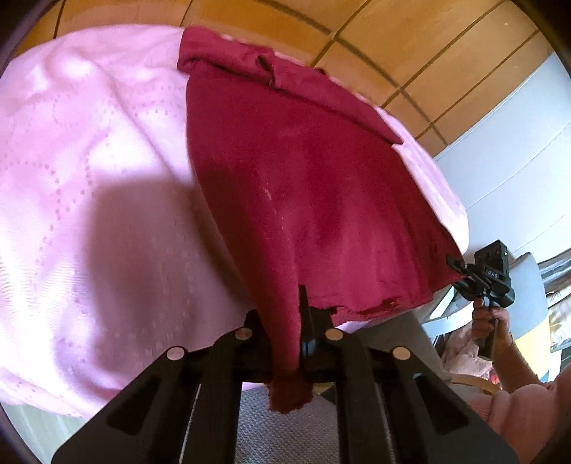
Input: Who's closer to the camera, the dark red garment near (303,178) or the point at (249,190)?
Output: the point at (249,190)
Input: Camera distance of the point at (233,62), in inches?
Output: 8.2 inches
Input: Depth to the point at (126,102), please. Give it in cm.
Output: 12.5 centimeters
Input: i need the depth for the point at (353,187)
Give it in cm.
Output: 21.0 centimeters
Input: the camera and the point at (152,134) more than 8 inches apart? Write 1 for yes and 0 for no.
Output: 0
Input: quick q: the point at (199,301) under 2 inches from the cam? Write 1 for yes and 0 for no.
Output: 0
